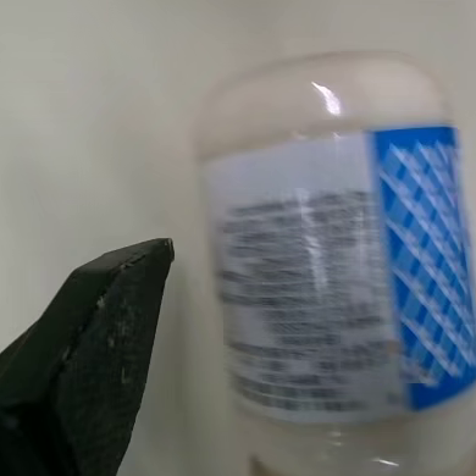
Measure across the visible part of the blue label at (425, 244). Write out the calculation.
Actual size ≈ 4.6 cm
Endpoints: (411, 128), (445, 399)
Size in pixels = √((445 - 411)² + (399 - 128)²) = 273 px
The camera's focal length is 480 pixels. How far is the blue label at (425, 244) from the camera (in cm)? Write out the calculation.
Depth = focal length · actual size / size in pixels = 480 · 4.6 / 273 = 8.1 cm
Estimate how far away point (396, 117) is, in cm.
8.0
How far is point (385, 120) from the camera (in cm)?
7.9
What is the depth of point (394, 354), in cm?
7.6
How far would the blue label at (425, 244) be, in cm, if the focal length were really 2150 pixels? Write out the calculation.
Depth = focal length · actual size / size in pixels = 2150 · 4.6 / 273 = 36.2 cm
